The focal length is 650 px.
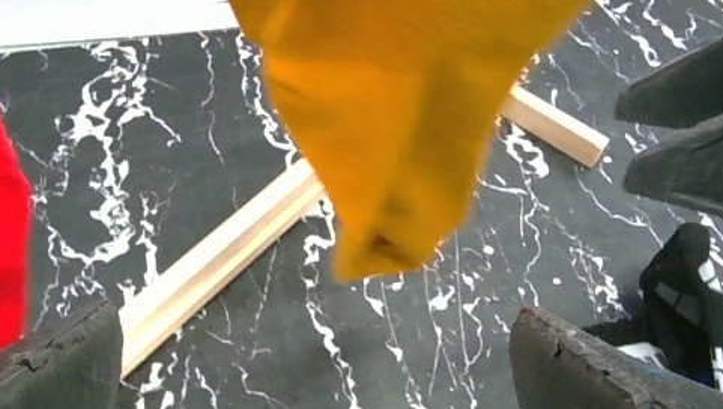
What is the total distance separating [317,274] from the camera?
16.67 inches

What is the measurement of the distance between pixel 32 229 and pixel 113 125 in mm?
103

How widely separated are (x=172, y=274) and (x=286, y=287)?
8.1 centimetres

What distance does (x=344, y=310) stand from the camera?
0.410 meters

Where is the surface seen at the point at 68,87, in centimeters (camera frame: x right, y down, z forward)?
(-23.0, -9.1, 50.0)

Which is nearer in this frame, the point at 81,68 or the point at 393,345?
the point at 393,345

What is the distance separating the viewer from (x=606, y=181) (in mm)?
500

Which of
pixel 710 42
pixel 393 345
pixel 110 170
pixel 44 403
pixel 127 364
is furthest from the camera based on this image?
pixel 110 170

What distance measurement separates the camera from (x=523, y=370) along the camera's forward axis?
14.2 cm

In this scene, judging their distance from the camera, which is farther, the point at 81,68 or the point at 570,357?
the point at 81,68

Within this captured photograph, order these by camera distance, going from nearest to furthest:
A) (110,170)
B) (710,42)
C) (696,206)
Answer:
(696,206), (710,42), (110,170)

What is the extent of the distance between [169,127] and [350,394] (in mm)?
246

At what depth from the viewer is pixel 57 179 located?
0.447 metres

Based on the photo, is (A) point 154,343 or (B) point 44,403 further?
(A) point 154,343

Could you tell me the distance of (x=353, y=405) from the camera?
37.4 cm

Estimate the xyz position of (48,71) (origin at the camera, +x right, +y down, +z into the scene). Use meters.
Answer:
(-0.249, -0.106, 0.508)

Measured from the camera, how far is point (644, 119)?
0.825 feet

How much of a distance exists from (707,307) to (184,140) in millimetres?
359

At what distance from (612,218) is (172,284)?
1.028ft

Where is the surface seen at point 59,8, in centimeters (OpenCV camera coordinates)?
(-24.9, -16.1, 52.8)

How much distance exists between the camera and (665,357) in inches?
15.58

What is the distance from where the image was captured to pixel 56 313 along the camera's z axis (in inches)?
15.18

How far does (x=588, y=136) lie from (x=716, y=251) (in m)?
0.121
